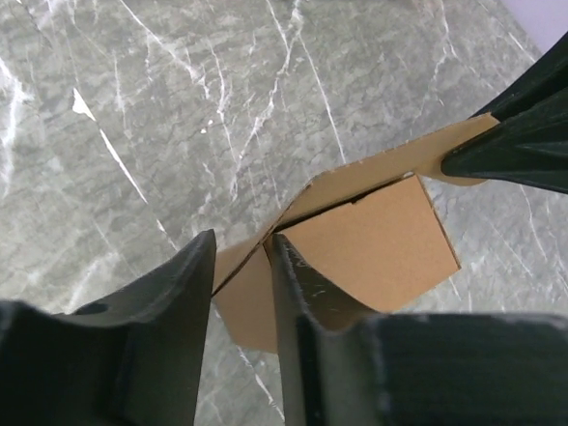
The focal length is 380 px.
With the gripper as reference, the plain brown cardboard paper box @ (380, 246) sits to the right.
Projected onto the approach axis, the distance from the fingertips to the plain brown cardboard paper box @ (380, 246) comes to 22mm.
